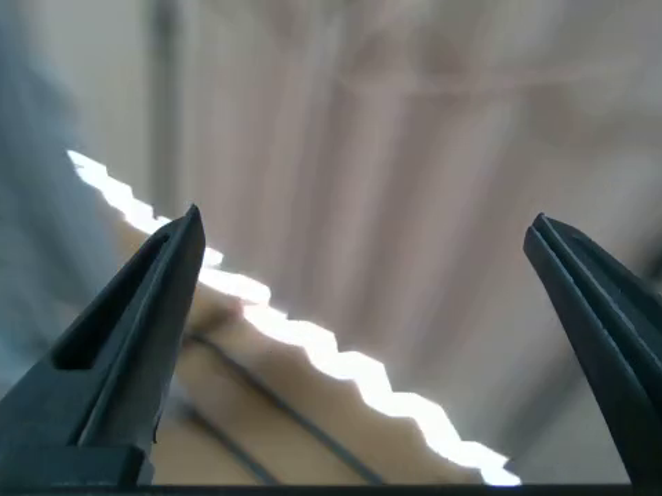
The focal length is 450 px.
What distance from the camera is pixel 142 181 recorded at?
120.6cm

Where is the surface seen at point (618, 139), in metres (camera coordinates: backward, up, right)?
(-0.638, 0.157, 0.415)

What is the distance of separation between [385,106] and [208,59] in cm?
39.3

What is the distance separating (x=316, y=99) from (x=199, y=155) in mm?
368

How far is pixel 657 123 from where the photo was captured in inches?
23.85

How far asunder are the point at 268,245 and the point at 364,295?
0.269 meters

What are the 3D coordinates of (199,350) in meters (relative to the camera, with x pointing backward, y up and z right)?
(-1.083, -0.248, -0.320)

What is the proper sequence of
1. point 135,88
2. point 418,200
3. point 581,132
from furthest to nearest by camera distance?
point 135,88 → point 418,200 → point 581,132

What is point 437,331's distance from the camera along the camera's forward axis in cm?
95.6

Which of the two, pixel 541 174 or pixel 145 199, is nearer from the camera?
pixel 541 174

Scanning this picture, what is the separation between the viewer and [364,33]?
742mm

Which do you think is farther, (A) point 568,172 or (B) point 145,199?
(B) point 145,199

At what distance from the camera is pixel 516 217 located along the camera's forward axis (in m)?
0.761

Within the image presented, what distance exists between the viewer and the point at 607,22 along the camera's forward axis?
1.905ft

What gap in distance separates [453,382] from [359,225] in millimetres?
425

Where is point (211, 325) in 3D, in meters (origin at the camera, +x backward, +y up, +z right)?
(-1.150, -0.199, -0.307)

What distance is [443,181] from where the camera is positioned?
0.801 metres

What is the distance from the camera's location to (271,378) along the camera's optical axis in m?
1.067

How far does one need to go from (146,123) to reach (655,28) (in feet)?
3.306

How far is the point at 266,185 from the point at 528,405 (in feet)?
2.431

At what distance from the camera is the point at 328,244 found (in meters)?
1.001

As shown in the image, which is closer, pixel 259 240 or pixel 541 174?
pixel 541 174

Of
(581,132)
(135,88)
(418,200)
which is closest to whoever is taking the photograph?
(581,132)
